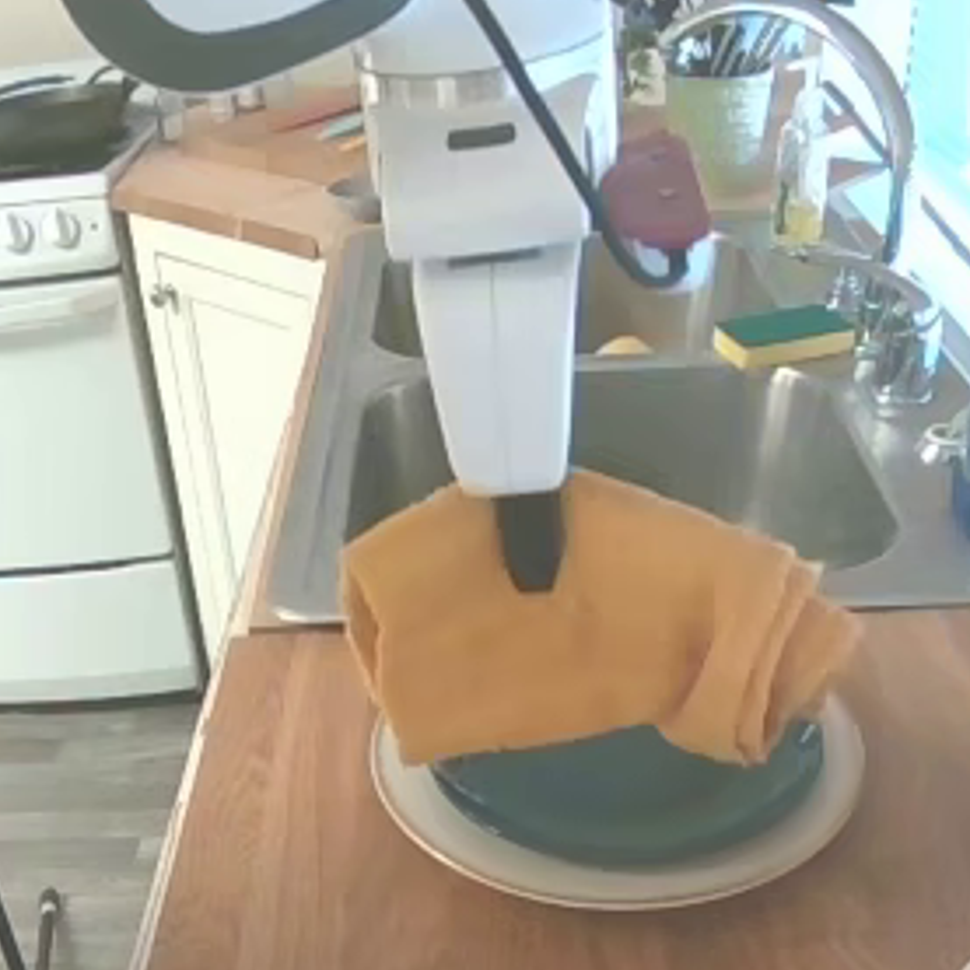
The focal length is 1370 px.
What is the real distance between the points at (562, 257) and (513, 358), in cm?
3.4
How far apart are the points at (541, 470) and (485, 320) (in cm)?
5.5
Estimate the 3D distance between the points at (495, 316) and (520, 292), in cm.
1.0
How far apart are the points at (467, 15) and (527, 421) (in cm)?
12.8
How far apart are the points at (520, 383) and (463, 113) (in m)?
0.090
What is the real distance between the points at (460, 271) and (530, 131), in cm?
4.9
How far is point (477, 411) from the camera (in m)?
0.443
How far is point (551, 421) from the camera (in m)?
0.441
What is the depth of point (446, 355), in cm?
43.6
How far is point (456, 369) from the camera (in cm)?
43.7
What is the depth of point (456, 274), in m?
0.433
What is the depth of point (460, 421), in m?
0.446
